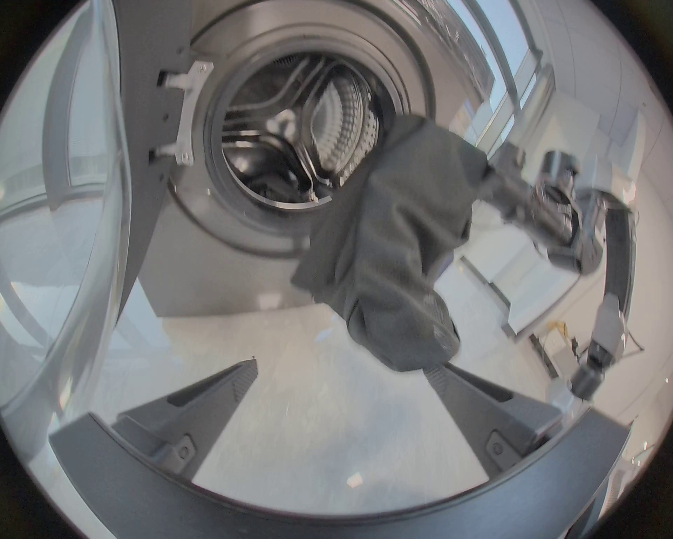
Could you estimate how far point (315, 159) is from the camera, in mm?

Approx. 529 mm.

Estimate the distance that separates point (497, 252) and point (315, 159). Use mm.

Approx. 2276 mm.

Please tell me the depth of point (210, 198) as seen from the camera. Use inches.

Approx. 8.9 in.

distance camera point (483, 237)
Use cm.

Approx. 178.9 cm.

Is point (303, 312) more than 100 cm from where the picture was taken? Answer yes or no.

No.

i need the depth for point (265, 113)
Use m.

Approx. 0.355 m.

